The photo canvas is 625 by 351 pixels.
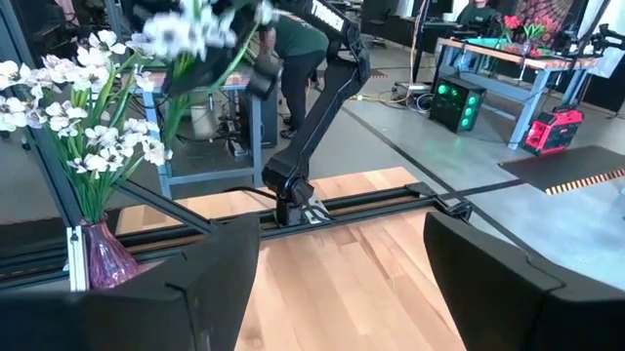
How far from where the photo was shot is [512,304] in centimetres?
6.7

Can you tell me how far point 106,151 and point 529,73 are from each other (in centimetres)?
365.7

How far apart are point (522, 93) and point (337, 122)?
1814mm

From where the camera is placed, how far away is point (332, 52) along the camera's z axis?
2.032 ft

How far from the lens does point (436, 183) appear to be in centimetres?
251.4

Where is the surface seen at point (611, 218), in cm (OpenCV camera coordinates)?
(211.7, 32.3, 221.1)

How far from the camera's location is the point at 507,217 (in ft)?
7.100

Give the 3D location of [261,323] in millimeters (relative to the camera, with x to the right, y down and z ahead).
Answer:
(-80, 239, 502)

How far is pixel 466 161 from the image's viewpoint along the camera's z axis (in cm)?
287.9

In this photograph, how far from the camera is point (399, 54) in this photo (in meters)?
5.552

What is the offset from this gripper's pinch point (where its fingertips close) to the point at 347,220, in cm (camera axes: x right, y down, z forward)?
(7.1, 9.0, 61.1)

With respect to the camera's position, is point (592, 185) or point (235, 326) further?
point (592, 185)

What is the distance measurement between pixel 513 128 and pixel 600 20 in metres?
1.245

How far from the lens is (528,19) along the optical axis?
2.954 metres

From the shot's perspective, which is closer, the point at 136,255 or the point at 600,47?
the point at 136,255

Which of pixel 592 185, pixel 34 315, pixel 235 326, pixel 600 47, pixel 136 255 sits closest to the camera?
pixel 34 315

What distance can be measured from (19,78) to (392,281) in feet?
1.974

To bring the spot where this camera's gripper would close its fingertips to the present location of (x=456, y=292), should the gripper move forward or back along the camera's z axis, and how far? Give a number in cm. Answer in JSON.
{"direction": "back", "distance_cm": 2.1}

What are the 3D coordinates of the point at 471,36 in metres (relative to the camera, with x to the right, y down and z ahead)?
(1.834, -1.567, 3.599)

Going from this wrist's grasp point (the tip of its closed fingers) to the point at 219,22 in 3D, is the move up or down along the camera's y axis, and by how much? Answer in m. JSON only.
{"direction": "up", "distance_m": 0.180}

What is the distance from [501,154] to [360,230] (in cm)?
290.8

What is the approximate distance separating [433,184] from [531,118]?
144.0cm

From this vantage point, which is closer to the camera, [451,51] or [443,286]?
[443,286]

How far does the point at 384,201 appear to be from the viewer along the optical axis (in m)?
0.784

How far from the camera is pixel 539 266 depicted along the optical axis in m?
0.066

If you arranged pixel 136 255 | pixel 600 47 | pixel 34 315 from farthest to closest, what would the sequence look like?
1. pixel 600 47
2. pixel 136 255
3. pixel 34 315

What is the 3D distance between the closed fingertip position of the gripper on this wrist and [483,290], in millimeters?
47
